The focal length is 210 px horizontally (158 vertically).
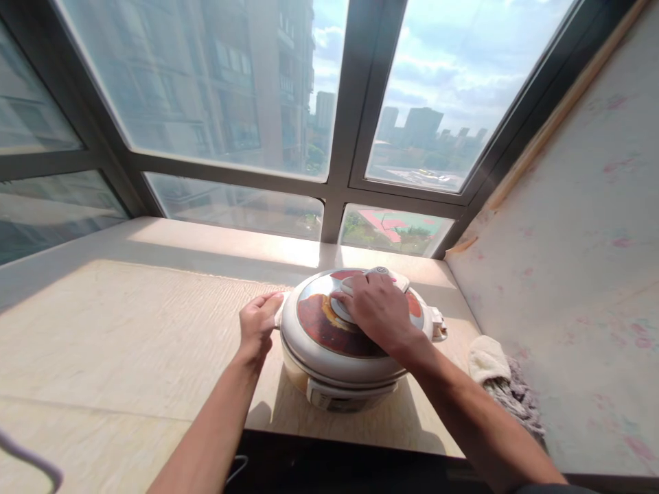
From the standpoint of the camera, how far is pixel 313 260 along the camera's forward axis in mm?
811

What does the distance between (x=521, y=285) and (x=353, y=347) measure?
0.488 metres

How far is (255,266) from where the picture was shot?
0.765 m

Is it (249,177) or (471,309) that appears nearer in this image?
(471,309)

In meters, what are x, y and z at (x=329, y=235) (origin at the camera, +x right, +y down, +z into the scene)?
(0.003, -0.066, 0.942)

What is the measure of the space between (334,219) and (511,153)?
64.5cm

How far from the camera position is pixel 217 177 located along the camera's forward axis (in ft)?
2.988

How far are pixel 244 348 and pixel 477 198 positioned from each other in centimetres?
85.3

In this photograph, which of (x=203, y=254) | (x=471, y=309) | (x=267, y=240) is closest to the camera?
(x=471, y=309)

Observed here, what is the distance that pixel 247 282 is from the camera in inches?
28.12

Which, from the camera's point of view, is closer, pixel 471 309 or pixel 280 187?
pixel 471 309

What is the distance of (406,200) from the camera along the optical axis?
0.759 m

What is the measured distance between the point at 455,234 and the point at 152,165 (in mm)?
1241

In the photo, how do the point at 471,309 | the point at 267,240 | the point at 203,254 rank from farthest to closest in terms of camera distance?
the point at 267,240 → the point at 203,254 → the point at 471,309

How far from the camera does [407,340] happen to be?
0.791 ft

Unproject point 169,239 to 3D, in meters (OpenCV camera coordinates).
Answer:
(-0.608, -0.041, 0.917)

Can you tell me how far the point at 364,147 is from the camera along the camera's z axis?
0.673 meters

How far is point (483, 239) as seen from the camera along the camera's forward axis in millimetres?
661

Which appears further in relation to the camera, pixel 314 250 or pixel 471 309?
pixel 314 250

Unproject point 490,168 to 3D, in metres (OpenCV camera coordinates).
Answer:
(0.512, -0.334, 0.619)

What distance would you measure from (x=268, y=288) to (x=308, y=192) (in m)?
0.480

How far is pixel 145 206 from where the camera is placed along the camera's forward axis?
3.391ft

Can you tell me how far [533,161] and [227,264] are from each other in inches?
39.52
